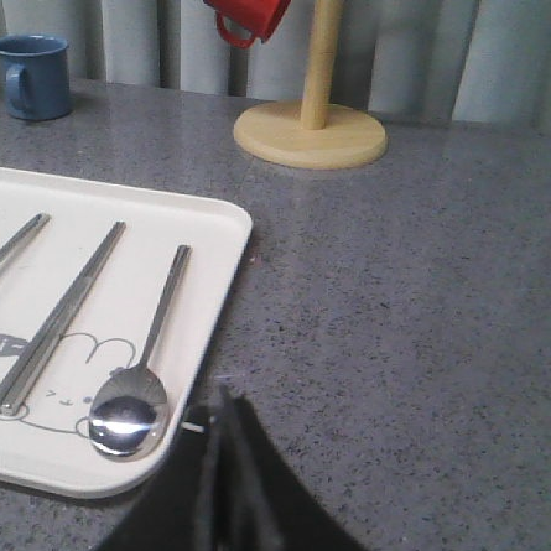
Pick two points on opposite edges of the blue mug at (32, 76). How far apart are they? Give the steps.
Actual span ≈ 6.1 cm
Endpoints: (5, 78), (66, 75)
Span in the image = √((66 − 5)² + (78 − 75)²) = 61 px
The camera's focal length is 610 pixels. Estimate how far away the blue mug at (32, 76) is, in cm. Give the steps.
Depth = focal length × actual span / span in the image = 610 × 6.1 / 61 = 61.0 cm
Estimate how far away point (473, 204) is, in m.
0.50
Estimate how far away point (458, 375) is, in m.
0.33
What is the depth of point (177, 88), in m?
0.72
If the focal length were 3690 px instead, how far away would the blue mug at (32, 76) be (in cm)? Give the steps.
Depth = focal length × actual span / span in the image = 3690 × 6.1 / 61 = 369.0 cm
